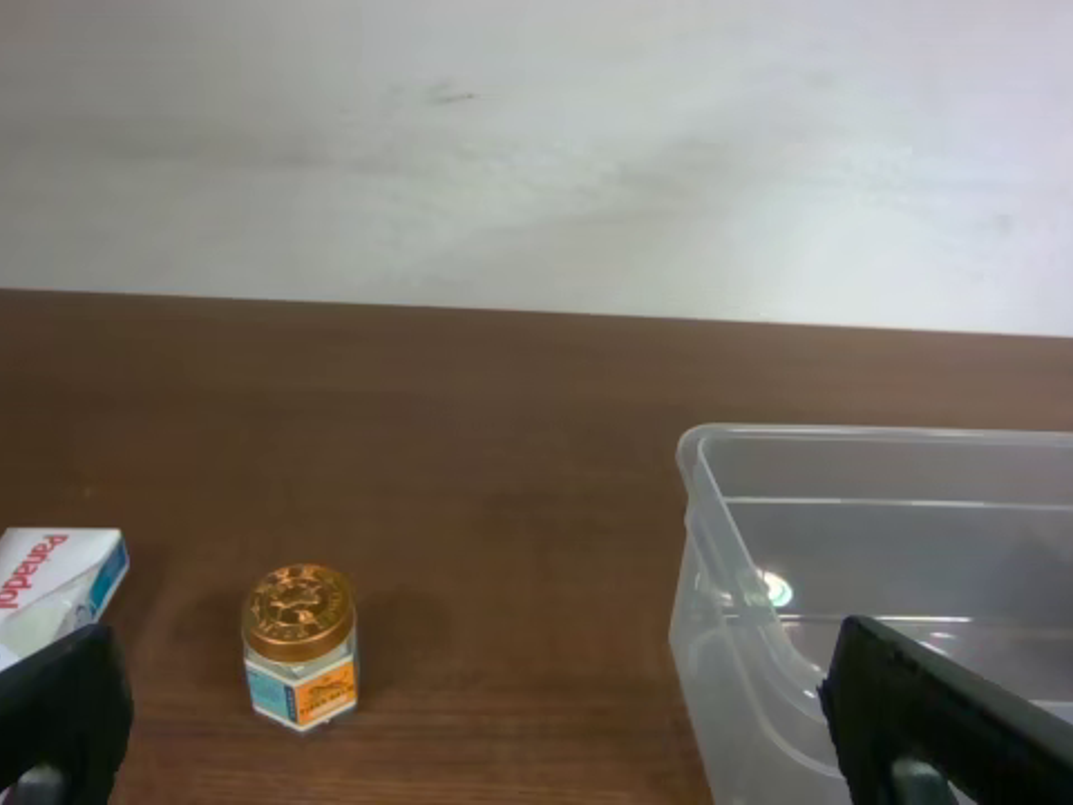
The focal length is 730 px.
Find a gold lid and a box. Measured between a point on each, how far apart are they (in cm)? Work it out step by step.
Gold lid: at (300, 600), depth ≈ 26.2 cm
Box: at (39, 593), depth ≈ 28.2 cm
Offset in the image plane ≈ 10.8 cm
Depth offset = 28.2 - 26.2 = 2.0 cm
Distance = sqrt(offset in the image plane^2 + depth offset^2) = sqrt(10.8^2 + 2.0^2) = 11.0 cm
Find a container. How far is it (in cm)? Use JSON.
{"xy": [1007, 540], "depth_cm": 30.8}
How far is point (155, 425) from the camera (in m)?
0.45
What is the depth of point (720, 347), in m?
0.58
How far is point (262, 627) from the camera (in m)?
0.25
